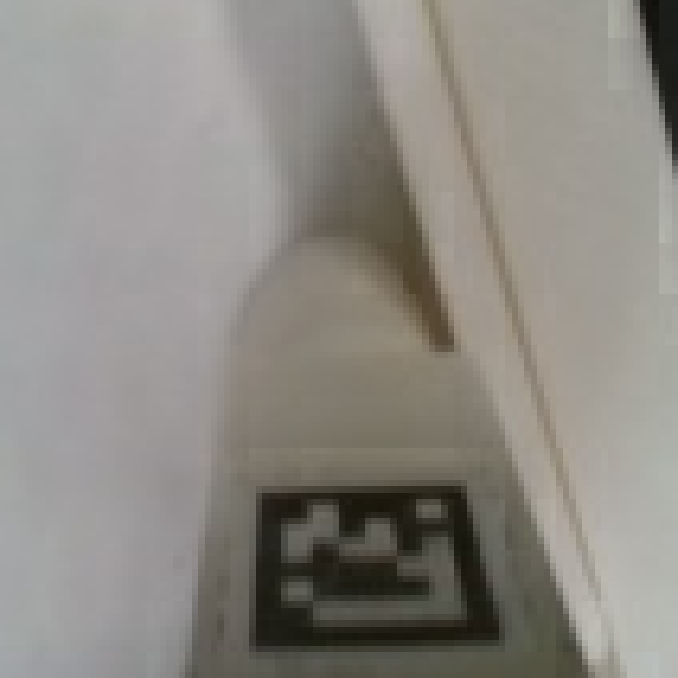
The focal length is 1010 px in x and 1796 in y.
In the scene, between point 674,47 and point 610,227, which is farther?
point 674,47

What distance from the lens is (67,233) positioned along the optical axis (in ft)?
0.47

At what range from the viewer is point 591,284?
0.413 feet

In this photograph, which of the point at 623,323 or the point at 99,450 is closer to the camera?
the point at 623,323

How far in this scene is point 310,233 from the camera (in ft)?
0.49

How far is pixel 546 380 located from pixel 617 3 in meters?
0.03

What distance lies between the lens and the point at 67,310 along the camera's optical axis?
146 millimetres

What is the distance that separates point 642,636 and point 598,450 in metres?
0.02

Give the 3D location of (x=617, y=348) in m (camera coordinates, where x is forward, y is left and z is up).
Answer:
(0.128, -0.035, -0.001)

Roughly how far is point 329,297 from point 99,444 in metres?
0.04

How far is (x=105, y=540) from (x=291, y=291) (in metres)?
0.04

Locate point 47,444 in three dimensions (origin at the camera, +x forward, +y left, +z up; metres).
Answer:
(0.149, 0.043, -0.009)

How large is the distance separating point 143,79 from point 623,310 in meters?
0.07

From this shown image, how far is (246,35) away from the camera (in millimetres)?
143

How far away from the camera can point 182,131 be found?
0.14 m

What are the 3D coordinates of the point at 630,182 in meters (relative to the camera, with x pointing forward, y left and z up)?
(0.124, -0.035, 0.011)

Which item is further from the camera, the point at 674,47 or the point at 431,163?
the point at 674,47

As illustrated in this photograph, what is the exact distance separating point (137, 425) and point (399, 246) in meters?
0.04

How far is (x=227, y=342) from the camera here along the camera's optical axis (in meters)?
0.15

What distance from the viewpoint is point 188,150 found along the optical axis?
0.14 metres

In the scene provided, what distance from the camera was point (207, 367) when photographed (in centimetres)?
15.0
